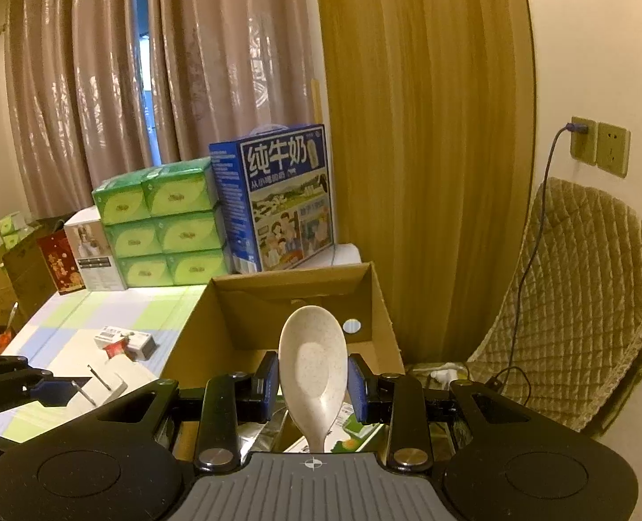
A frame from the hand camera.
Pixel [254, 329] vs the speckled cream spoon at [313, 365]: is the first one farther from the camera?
yep
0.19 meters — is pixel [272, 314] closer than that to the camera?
nope
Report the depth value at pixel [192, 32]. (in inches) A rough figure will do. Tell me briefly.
The depth of pixel [192, 32] is 46 inches.
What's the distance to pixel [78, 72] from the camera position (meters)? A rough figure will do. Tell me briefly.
The camera is separated from pixel [78, 72] by 1.14 meters.
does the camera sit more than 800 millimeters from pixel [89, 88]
yep
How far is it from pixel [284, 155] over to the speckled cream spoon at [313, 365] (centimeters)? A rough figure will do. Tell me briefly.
From pixel [284, 155] to the speckled cream spoon at [313, 365] it is 51 centimeters.
